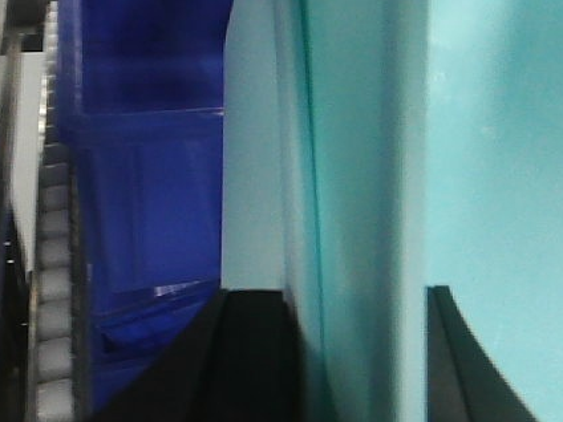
Input: If you measured from the camera, how much farther would the point at [514, 260] be than the point at [310, 291] in meters?
Output: 0.094 m
Input: If you measured from the camera, how much farther would the point at [332, 287] be than the point at [402, 238] in meters?
Output: 0.021 m
Input: If you measured from the camera, how much farther would the point at [472, 303] be than the point at [255, 361] in meters?
Output: 0.102 m
Input: How far back from the lens is the point at [387, 206] in meters?
Output: 0.084 m
Input: Estimate the real-world distance between the point at [255, 361] and the point at [332, 287]. In meters, please.
Output: 0.016 m
Input: Could you work out the distance between the point at [514, 260] and the point at [402, 238] in meters?
Output: 0.133 m
